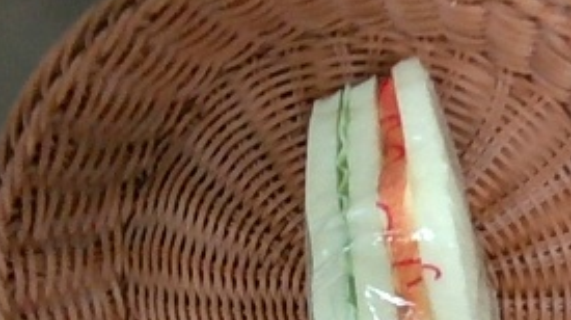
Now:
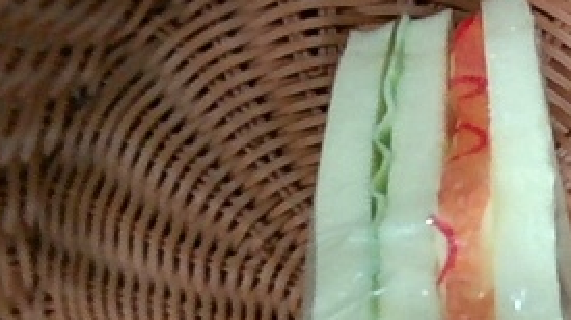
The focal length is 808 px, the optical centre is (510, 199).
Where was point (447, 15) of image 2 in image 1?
[374, 80]
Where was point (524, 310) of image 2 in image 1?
[436, 245]
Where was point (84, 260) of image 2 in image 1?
[159, 291]
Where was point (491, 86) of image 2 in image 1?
[403, 119]
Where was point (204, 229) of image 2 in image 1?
[239, 252]
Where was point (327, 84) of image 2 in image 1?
[304, 138]
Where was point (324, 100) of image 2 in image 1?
[304, 149]
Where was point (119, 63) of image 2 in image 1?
[165, 150]
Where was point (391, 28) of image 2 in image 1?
[339, 94]
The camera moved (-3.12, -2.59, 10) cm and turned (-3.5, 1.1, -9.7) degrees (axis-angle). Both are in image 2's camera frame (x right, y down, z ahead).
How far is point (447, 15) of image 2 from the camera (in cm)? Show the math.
In image 1: (374, 80)
Lens distortion: small
Without the rotation = (374, 80) rotated by (3.5, -1.1, 9.7) degrees = (383, 6)
Disparity in x = 383 - 447 = -64 px
Pixels from centre = 383 - 510 = -127 px
Depth = (focal length · move right - pixels from centre · move ahead) / disparity = (808 · (-3.12) - (-127) · 10) / (-64) = (-2520.96 - (-1270)) / (-64) = -1250.96 / (-64) = 19.5 cm
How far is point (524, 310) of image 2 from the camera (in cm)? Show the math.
In image 1: (436, 245)
Lens distortion: small
Without the rotation = (436, 245) rotated by (3.5, -1.1, 9.7) degrees = (418, 181)
Disparity in y = 181 - 310 = -129 px
Pixels from centre = 181 - 199 = -18 px
Depth = (focal length · move down - pixels from centre · move ahead) / disparity = (808 · (-2.59) - (-18) · 10) / (-129) = (-2092.72 - (-180)) / (-129) = -1912.72 / (-129) = 14.8 cm
